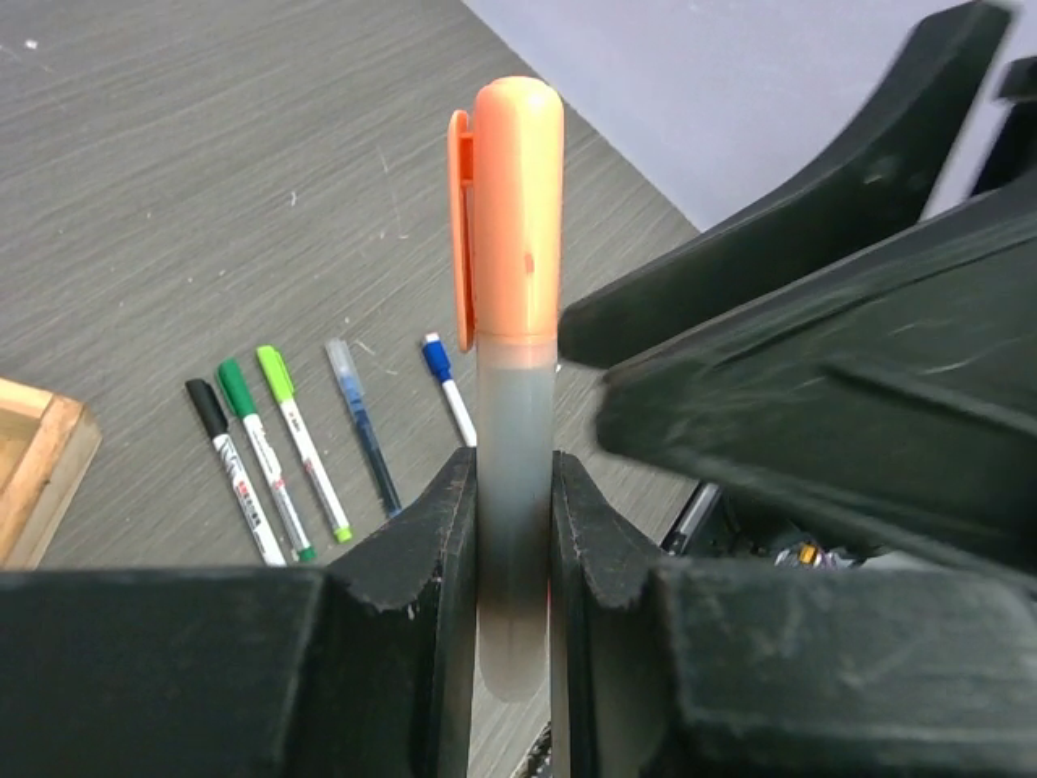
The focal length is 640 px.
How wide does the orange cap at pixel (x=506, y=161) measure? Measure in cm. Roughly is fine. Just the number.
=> 2
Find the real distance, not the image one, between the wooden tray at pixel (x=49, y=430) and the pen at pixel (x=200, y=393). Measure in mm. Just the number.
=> 90
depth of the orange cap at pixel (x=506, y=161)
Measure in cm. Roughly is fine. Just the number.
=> 10
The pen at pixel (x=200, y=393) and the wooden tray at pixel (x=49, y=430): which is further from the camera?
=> pen
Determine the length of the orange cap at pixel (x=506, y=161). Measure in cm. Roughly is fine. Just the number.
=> 4
